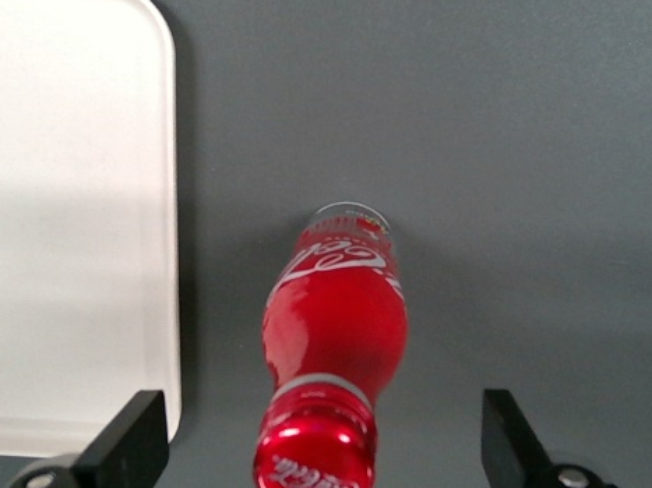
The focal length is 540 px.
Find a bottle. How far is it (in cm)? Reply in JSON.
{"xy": [335, 322], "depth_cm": 16.7}
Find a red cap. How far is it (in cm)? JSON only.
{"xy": [313, 464], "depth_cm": 12.5}
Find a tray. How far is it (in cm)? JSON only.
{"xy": [41, 294], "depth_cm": 29.5}
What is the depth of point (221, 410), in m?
0.308
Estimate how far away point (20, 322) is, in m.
0.299
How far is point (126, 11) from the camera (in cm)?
26.6
